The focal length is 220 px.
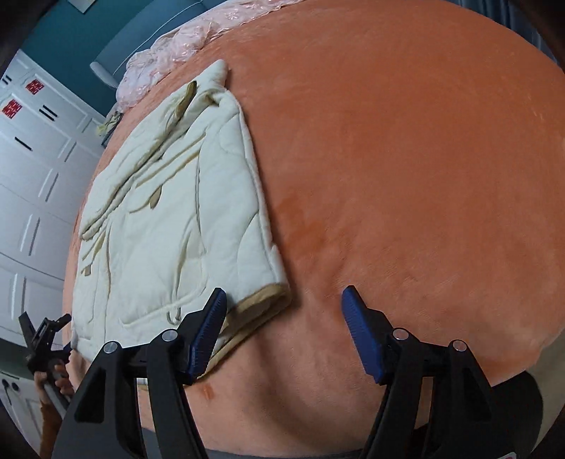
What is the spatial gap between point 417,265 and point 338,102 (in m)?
0.161

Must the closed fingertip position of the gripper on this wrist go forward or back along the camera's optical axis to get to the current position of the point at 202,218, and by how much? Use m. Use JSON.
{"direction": "forward", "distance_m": 0.034}

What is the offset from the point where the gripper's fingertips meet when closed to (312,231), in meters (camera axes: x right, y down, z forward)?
(0.017, -0.040, 0.007)

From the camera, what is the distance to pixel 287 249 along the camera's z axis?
0.457 ft

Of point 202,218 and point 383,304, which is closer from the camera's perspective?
point 383,304

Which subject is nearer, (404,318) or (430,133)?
(404,318)

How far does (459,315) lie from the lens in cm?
8.1

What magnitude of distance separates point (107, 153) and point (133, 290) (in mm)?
940

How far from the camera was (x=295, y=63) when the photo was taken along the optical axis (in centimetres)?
24.9

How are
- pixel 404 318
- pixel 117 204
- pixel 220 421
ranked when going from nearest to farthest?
pixel 404 318 < pixel 220 421 < pixel 117 204

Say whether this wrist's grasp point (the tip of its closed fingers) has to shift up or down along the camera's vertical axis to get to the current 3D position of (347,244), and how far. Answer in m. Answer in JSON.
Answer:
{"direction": "up", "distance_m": 0.033}

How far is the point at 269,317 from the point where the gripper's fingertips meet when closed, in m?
0.015

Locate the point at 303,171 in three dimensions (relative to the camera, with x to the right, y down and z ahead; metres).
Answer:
(0.015, -0.050, 0.159)

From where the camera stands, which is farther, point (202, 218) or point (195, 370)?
point (202, 218)

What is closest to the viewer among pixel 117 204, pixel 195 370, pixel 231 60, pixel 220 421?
pixel 195 370

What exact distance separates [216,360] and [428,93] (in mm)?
283

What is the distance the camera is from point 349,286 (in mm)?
111

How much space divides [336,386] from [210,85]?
1.208 ft

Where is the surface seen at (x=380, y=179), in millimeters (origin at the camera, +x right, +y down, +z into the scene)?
(63, -38, 129)

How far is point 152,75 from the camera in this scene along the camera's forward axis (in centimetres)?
86.7

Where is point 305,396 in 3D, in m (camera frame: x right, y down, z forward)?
(0.013, 0.092, 0.103)

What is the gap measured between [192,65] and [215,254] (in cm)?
91.7

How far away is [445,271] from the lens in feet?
0.305

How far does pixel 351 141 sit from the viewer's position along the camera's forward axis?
0.493 ft

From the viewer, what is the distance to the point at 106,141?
51.11 inches

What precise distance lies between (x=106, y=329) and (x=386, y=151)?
349mm

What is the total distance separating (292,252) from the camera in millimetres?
137
